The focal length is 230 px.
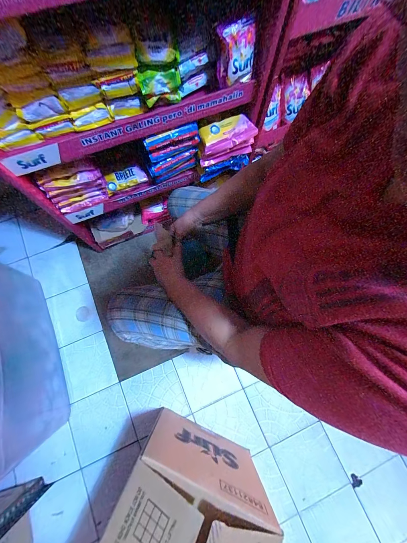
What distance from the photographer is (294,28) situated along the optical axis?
0.44 meters

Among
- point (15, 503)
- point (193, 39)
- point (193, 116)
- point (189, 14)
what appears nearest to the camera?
point (189, 14)

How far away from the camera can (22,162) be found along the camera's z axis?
47.2 centimetres

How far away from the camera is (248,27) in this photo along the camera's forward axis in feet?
1.42

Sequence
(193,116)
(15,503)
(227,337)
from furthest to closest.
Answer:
(15,503)
(193,116)
(227,337)

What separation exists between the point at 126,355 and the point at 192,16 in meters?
0.92

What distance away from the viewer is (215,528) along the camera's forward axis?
405 millimetres

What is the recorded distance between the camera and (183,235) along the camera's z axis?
22.40 inches

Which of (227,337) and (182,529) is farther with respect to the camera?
(182,529)

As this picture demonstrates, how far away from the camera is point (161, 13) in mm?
365

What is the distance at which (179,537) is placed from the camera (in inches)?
16.32

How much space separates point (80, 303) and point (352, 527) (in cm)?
119.5

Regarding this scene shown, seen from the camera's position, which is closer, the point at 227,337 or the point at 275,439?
the point at 227,337

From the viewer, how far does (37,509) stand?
720 millimetres

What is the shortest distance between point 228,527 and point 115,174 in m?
0.85

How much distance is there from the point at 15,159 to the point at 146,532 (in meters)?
0.78

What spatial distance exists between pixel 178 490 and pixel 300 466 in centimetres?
53.7

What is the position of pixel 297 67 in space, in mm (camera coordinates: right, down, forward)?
(270, -588, 649)

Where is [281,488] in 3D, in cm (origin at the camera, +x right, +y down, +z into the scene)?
(26.2, 72.3, 75.3)

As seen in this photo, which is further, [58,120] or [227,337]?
[58,120]

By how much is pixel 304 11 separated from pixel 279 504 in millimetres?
1296

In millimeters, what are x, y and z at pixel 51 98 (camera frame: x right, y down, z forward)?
(-294, -335, 437)

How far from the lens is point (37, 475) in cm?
73.8
